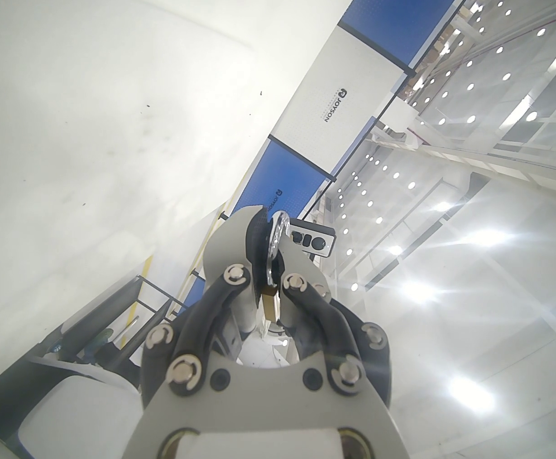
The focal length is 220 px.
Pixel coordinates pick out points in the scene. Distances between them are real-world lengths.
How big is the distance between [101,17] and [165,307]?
2268 mm

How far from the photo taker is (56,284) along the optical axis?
185 millimetres

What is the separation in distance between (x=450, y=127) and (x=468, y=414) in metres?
6.26

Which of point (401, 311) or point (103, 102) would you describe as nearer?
point (103, 102)

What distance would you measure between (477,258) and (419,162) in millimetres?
3056

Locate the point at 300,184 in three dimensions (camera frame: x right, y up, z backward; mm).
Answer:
(329, 652, -3132)

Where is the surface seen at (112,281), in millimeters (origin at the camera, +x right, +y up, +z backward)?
(-243, -76, -302)

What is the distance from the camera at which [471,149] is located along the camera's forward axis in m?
4.61

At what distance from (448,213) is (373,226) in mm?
1933

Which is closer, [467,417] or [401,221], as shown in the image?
[467,417]

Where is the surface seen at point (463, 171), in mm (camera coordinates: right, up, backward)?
(4198, 1307, -4784)

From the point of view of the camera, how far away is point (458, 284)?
424.2cm

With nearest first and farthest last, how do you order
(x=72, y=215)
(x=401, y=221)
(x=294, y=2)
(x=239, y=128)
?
(x=72, y=215) → (x=294, y=2) → (x=239, y=128) → (x=401, y=221)

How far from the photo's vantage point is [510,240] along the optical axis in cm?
371.9

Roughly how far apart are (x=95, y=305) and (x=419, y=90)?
341.66 inches

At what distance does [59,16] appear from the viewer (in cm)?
7.7

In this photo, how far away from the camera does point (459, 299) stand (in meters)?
4.17

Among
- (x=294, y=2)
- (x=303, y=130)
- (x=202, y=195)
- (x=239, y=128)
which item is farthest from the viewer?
(x=303, y=130)

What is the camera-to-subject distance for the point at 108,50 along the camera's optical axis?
107mm

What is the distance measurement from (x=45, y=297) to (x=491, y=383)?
589.3cm

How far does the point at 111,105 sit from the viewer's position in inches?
5.08

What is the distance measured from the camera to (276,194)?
3.27 m

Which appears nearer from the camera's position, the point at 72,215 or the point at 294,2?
the point at 72,215
